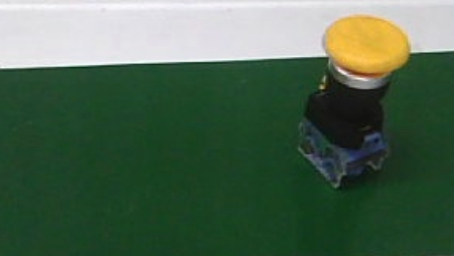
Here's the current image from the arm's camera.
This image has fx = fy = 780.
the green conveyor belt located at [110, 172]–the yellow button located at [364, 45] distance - 135 mm
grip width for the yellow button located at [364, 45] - 37 mm
